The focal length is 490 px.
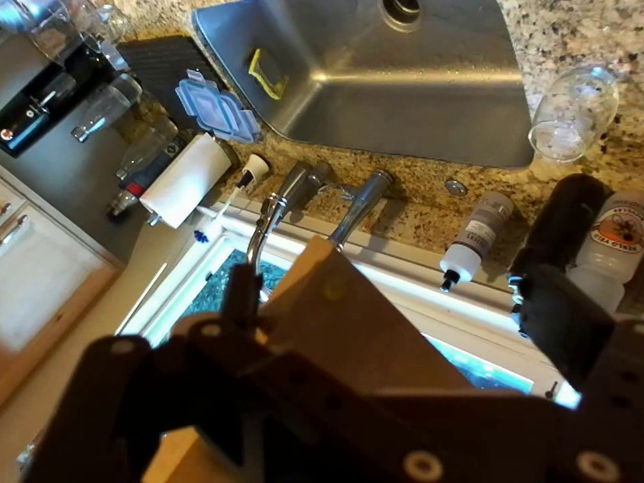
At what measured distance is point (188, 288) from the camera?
1534mm

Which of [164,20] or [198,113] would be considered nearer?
[164,20]

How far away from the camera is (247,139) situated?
1.339 metres

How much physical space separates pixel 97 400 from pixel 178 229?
5.107 feet

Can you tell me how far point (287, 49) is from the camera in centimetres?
127.8

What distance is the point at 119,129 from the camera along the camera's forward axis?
66.02 inches

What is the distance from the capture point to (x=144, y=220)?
1.722 m

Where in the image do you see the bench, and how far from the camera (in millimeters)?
(627, 30), 568 millimeters

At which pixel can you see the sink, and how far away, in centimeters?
(406,115), 111.1 centimeters

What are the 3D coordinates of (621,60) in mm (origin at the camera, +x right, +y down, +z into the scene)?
(354, -214, 599)

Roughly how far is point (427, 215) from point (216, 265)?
0.761 metres

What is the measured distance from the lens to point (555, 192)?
78.4cm

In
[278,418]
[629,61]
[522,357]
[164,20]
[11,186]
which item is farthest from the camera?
[11,186]

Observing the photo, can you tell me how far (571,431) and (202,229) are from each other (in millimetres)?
1472

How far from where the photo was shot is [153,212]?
152.7cm

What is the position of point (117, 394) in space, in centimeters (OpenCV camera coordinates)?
(-3.8, 2.9, 9.0)

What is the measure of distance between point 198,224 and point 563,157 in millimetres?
1094

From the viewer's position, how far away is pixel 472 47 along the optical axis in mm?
1005

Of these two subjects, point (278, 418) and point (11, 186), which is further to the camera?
point (11, 186)
